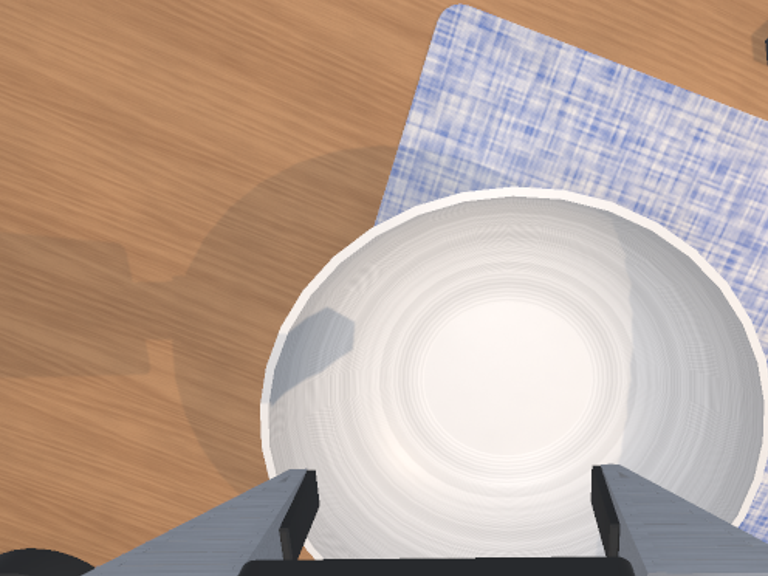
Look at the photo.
How far is the point at x=133, y=22 from the tool's pointing line, up or down, in the wrist camera image? Answer in millimeters. Answer in JSON. Count up as positive.
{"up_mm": 126}
Would a 240 mm advance of the TCP along its approach vector fall short of the bowl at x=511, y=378? Answer in JSON.
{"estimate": false}
distance camera the point at x=342, y=483
Answer in millimeters. Answer in JSON.
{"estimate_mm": 262}
sideways offset the bowl vs gripper
Answer in millimeters. Answer in JSON. Use signs: + is right.
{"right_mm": 21}
Would the gripper still be short of the point at x=133, y=22 after advancing 70 mm in the direction it points? Answer in JSON.
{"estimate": true}
From the jaws, how far left or right is the point at x=133, y=22? Answer in millimeters. Answer in JSON. Count right as positive.
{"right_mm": -128}
quick check: the point at x=342, y=483 left or right of the tool tip
Answer in JSON.
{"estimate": "left"}
